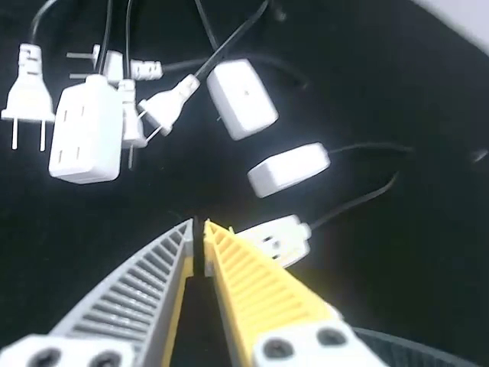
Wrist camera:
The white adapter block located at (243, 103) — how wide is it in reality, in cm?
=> It measures about 3.5 centimeters.
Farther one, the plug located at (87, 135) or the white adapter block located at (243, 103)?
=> That would be the white adapter block.
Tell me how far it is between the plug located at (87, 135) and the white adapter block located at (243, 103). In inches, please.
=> About 3.9 inches apart.
